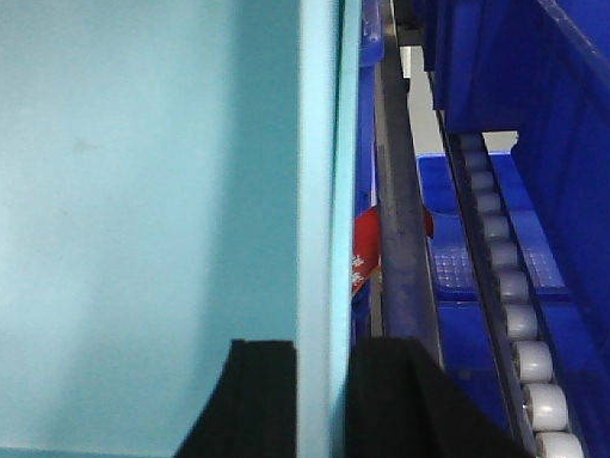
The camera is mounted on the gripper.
The spot at pixel 6,109 is how far from the camera, in cm?
21.5
The spot at pixel 148,415 is how far from the camera, in cm?
23.5
The spot at pixel 504,397 is how far from the camera, in cm?
44.2
The spot at pixel 164,291 is how far from the camera, in cm?
23.1
The spot at pixel 2,391 is how far from the camera, in cm?
23.0
The spot at pixel 135,364 is how far from the camera, in cm?
23.1
How much distance separates the camera from the spot at pixel 498,212, in cm?
58.0
